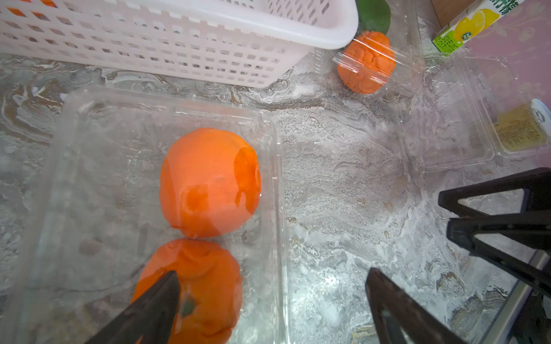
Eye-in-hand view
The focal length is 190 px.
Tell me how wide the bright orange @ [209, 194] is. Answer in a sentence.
It's about 6.3 cm across.
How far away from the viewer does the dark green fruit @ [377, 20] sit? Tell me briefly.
Estimated at 25.2 cm.
